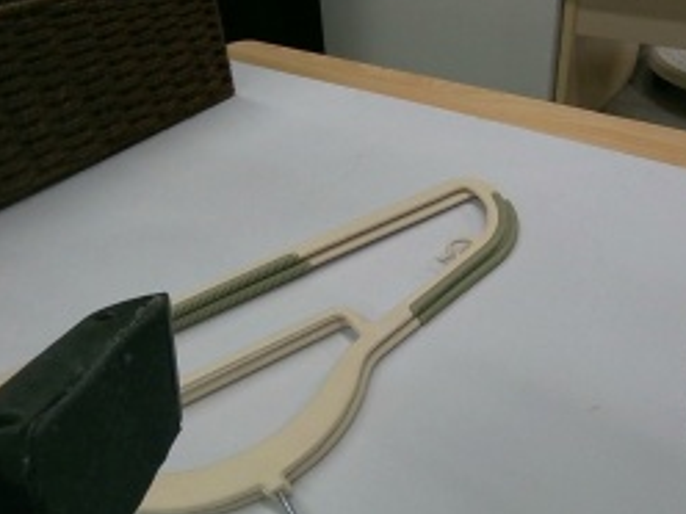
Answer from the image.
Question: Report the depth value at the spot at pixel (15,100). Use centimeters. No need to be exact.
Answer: Maybe 43 cm.

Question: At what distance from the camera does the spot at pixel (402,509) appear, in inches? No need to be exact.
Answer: Roughly 9 in.

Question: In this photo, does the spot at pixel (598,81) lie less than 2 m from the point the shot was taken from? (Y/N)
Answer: Y

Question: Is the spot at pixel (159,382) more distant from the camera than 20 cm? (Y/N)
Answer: N

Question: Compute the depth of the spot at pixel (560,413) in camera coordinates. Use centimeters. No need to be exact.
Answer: The camera is 25 cm from the spot at pixel (560,413).

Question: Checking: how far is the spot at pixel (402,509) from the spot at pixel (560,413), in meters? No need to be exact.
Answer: My estimate is 0.08 m.

